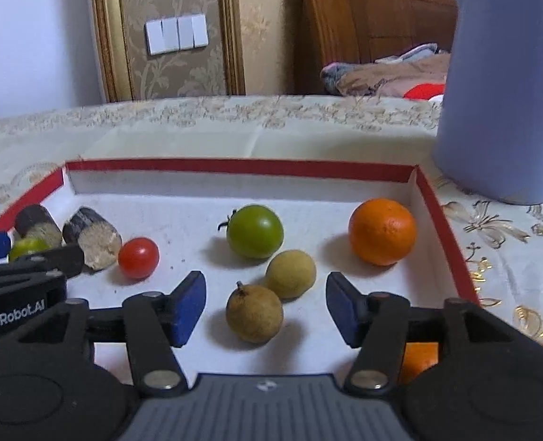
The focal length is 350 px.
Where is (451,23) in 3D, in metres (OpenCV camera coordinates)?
(0.952, -1.003, 1.452)

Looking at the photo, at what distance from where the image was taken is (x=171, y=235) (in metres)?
0.26

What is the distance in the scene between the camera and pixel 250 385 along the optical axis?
59mm

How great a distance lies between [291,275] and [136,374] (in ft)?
0.44

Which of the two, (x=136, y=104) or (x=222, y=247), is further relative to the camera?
(x=136, y=104)

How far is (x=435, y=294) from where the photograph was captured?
0.631ft

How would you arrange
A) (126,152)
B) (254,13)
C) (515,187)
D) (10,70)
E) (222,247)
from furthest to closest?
(254,13) > (10,70) > (126,152) > (515,187) > (222,247)

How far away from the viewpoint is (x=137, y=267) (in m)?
0.21

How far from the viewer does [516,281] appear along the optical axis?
19.5 centimetres

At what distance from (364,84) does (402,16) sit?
0.61 m

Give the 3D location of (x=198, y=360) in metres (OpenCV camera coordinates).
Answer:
(-0.037, 0.073, 0.169)

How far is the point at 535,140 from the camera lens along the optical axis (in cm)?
24.2

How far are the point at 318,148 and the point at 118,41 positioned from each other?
26.88 inches

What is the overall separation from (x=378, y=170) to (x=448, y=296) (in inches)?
4.70

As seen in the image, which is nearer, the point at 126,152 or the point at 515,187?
the point at 515,187

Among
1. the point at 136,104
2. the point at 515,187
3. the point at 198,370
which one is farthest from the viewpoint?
the point at 136,104

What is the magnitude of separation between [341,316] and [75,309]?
8.1 cm

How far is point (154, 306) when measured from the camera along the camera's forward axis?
3.66 inches

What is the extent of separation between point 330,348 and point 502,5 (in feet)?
0.96

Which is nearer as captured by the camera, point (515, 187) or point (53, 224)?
point (53, 224)

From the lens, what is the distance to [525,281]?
0.19 meters

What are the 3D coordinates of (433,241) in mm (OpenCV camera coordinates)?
(105, 15, 213)

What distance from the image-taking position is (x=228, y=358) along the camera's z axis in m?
0.17
